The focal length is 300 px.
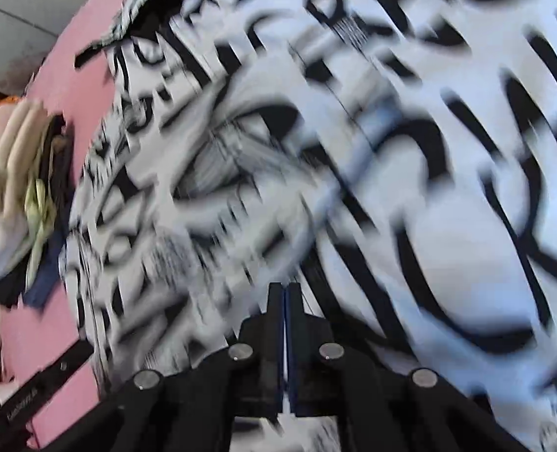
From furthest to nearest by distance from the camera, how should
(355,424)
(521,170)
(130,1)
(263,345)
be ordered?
(130,1) → (521,170) → (263,345) → (355,424)

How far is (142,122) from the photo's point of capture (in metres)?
0.270

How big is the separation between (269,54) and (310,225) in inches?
5.32

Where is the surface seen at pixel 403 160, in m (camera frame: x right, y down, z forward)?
(0.062, -0.032, 0.138)

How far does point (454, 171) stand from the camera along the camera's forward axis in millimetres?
128

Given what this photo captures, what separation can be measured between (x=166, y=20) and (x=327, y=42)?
218mm

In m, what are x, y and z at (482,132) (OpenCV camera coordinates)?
(0.106, -0.047, 0.125)

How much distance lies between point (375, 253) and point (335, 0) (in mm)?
201

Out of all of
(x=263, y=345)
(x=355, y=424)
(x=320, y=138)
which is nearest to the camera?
(x=355, y=424)

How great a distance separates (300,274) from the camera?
160 mm

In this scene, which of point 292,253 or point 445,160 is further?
point 292,253

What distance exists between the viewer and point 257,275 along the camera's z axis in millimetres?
177

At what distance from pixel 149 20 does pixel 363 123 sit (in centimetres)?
32.3

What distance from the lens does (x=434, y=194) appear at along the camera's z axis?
128mm

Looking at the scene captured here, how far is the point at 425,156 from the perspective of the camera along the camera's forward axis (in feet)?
0.441

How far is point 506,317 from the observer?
104 mm

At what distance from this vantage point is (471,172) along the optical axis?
0.124 m

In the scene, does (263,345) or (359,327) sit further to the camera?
(359,327)

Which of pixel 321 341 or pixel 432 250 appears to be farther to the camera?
pixel 432 250

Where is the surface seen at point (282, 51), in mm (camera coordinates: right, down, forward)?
(3, -127, 195)

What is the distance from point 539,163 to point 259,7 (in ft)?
0.809

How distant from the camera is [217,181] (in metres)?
0.197

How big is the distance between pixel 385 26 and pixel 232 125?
0.131 meters
